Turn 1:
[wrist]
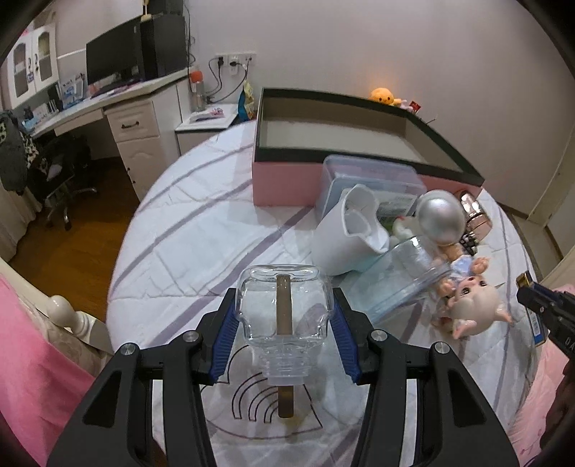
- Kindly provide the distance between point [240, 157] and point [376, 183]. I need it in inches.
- 6.7 in
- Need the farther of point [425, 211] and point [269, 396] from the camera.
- Point [425, 211]
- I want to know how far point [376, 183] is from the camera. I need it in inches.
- 6.0 in
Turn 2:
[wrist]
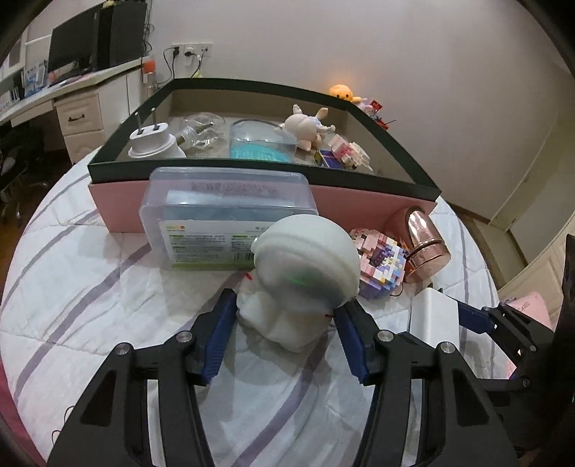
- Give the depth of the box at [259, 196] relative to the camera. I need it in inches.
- 4.1 in
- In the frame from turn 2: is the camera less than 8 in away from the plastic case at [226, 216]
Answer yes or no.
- Yes
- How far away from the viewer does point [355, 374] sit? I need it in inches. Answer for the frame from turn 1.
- 2.5 in
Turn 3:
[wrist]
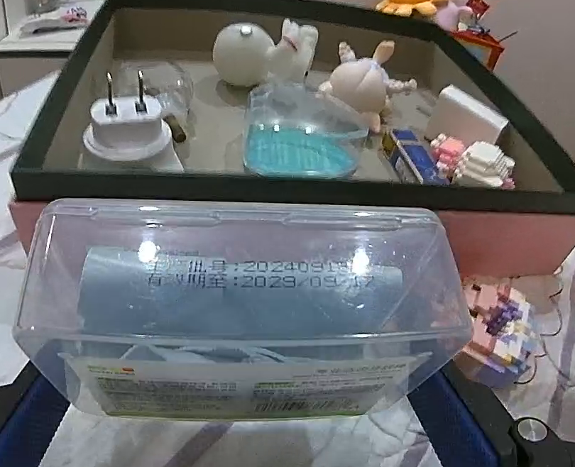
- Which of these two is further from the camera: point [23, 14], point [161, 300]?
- Point [23, 14]
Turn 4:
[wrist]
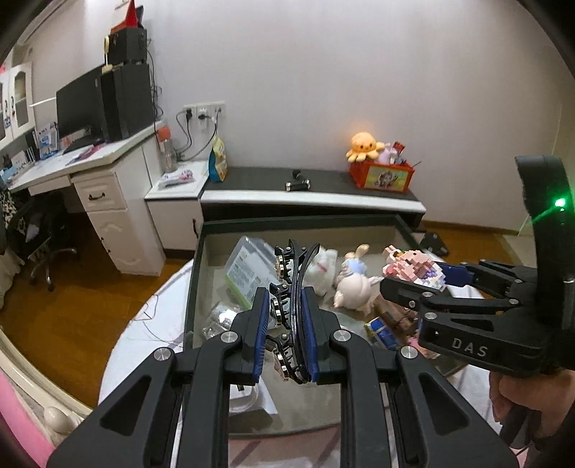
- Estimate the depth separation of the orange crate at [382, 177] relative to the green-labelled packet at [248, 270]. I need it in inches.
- 33.6 in
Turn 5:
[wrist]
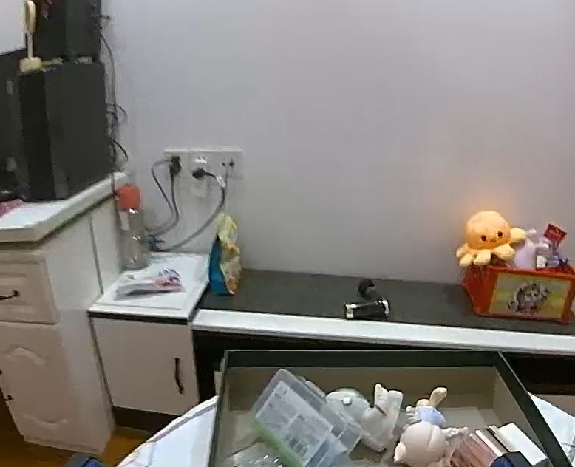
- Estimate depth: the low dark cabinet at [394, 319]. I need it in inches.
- 47.0 in
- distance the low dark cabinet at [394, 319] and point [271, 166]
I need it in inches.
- 23.1 in
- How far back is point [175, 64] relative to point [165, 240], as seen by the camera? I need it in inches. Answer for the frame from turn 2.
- 29.8 in
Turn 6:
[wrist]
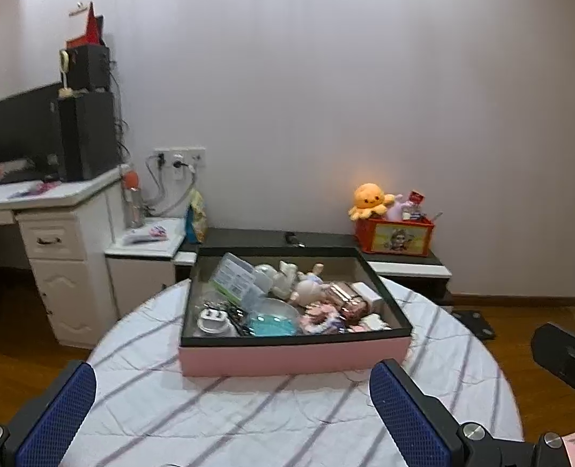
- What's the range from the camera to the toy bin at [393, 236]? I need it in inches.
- 55.7 in
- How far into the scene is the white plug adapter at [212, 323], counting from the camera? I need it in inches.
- 14.2 in
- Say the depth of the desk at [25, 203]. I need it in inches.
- 37.0 in
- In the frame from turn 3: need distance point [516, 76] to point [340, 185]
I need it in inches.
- 63.5 in
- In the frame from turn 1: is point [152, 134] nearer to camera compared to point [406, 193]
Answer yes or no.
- No
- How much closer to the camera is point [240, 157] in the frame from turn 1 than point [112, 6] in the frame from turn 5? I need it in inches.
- 39.7 in
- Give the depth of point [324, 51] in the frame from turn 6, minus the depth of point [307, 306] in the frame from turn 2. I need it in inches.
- 48.7 in
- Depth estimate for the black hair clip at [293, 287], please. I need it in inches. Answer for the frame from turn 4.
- 4.9 in
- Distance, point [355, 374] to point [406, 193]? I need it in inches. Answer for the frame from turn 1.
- 5.8 in
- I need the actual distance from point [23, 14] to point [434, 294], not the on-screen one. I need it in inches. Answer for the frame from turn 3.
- 53.4 in
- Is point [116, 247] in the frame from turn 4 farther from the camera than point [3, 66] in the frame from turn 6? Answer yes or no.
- No
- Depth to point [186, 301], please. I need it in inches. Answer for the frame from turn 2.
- 4.6 in
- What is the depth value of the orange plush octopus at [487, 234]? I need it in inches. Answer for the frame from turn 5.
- 47.6 in
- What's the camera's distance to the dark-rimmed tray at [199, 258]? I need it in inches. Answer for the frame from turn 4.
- 9.3 in
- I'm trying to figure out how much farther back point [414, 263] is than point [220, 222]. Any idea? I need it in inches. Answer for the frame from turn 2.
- 1.7 in
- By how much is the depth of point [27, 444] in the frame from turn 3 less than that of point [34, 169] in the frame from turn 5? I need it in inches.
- 40.0 in
